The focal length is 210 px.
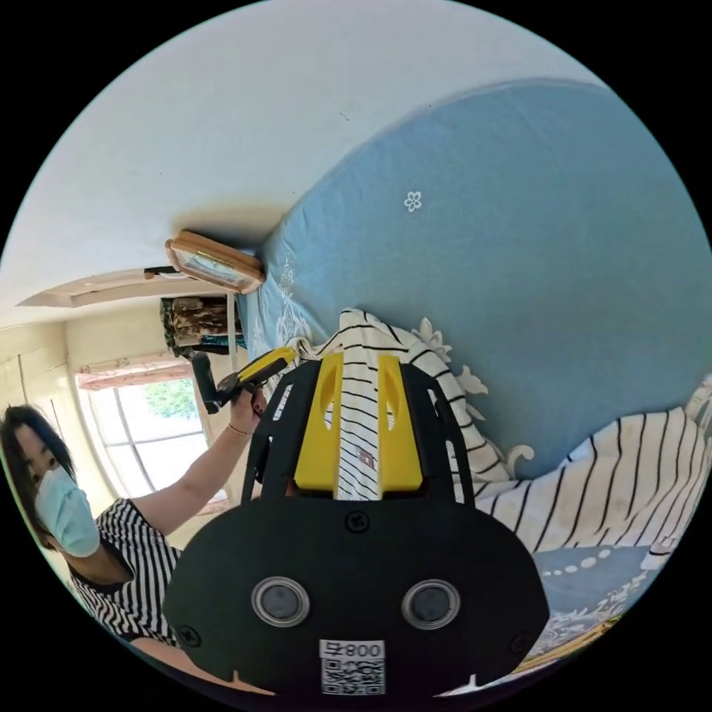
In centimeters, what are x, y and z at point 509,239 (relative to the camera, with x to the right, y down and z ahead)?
(14.6, -11.6, 13.9)

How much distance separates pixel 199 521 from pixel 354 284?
4580 mm

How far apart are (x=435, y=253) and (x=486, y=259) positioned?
0.059 meters

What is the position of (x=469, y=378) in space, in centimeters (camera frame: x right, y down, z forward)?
(12.0, 1.5, 19.3)

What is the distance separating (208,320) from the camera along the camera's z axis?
1901mm

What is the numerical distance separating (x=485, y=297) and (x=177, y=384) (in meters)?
3.567

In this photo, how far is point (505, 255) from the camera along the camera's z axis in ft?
0.480

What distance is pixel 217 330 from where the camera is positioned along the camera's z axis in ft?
6.414

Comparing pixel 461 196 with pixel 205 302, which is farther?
pixel 205 302

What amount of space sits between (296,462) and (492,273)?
0.708 ft

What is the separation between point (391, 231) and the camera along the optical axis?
240 millimetres

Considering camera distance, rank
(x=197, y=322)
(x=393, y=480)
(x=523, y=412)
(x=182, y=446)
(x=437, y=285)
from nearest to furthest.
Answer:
(x=393, y=480), (x=523, y=412), (x=437, y=285), (x=197, y=322), (x=182, y=446)

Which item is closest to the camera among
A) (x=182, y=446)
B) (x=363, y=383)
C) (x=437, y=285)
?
(x=437, y=285)

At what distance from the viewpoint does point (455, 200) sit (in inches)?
6.50

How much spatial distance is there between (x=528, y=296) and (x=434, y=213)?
0.452 feet

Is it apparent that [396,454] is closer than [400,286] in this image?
Yes

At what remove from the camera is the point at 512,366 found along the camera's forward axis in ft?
0.521

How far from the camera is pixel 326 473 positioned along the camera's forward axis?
6.2 centimetres

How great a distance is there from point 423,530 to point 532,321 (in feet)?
0.618

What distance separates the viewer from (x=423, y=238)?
0.210 m

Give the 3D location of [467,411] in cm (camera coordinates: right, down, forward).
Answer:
(12.2, 5.1, 19.8)

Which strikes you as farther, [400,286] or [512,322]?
[400,286]

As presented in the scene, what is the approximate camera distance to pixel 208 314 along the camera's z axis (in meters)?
1.889
